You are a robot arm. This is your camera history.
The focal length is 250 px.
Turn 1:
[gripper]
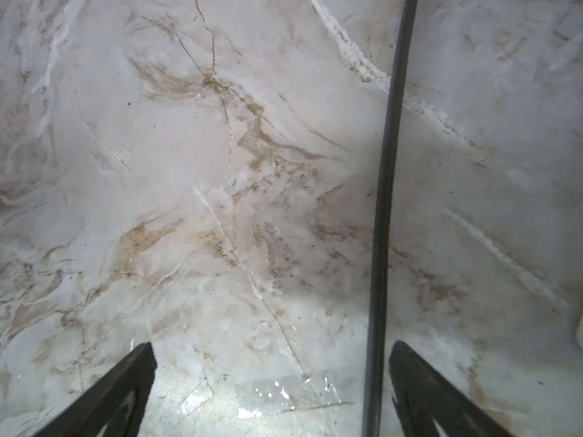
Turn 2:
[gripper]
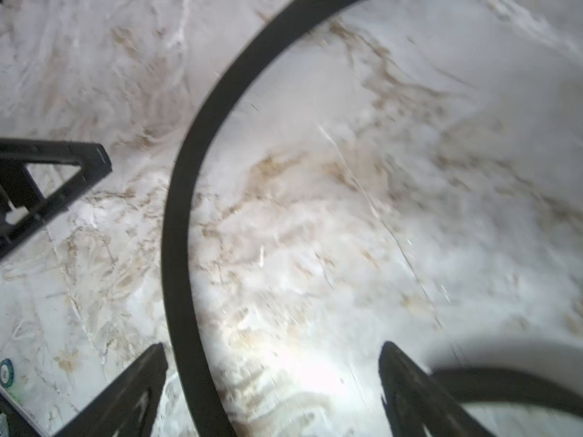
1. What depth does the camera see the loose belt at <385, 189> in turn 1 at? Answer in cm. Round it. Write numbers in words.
fifteen centimetres
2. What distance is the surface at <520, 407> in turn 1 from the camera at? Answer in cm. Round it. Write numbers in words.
thirteen centimetres
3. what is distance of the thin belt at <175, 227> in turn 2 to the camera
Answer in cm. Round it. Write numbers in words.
twenty-four centimetres
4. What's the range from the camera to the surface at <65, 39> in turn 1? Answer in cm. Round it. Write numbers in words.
twenty-two centimetres
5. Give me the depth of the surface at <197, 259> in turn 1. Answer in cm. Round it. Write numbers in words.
seventeen centimetres
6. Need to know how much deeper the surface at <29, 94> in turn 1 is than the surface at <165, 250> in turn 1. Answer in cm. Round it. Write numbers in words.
five centimetres
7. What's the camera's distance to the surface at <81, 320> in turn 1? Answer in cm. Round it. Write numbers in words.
eighteen centimetres
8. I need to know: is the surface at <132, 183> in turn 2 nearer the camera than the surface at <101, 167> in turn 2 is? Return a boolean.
false
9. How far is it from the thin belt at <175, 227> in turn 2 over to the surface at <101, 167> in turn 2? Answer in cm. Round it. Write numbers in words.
eleven centimetres
